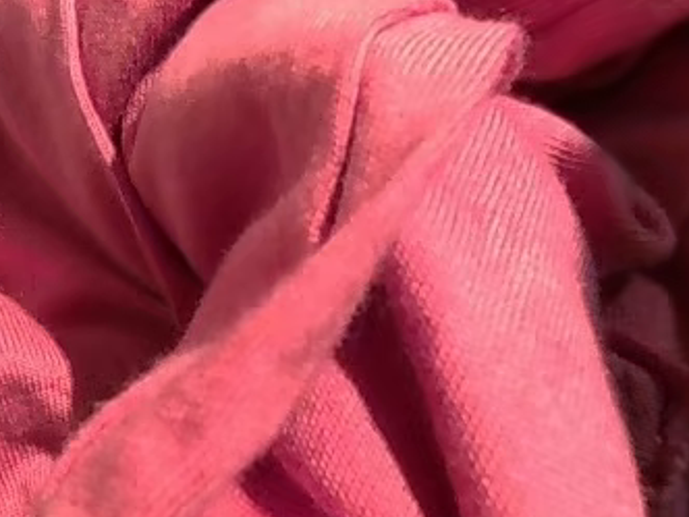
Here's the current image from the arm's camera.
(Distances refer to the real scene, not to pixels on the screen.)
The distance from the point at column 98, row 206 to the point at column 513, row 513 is 5.6 cm.
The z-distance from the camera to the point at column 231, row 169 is 8.3 cm.
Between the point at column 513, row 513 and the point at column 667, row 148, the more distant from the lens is the point at column 667, row 148.
